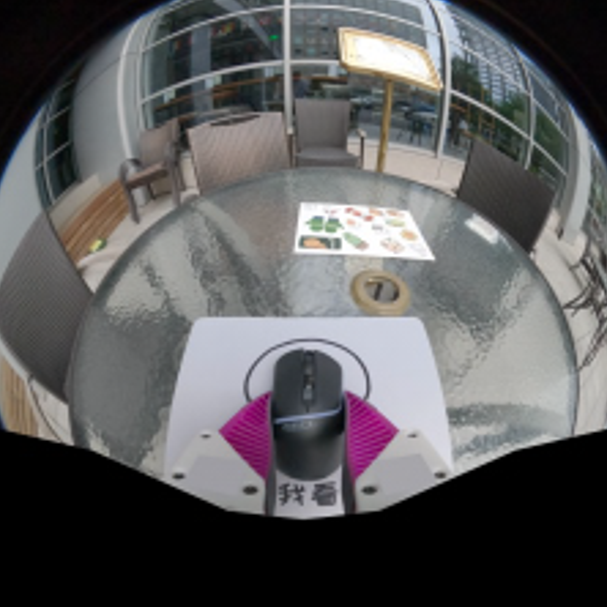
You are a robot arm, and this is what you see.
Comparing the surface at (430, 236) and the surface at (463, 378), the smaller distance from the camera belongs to the surface at (463, 378).
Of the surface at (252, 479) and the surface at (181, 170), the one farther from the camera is the surface at (181, 170).
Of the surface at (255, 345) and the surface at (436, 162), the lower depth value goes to the surface at (255, 345).
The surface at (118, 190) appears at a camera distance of 1958 millimeters.
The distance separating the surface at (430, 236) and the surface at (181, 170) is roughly 2972 millimeters.
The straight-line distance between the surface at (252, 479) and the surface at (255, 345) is 180 millimeters.
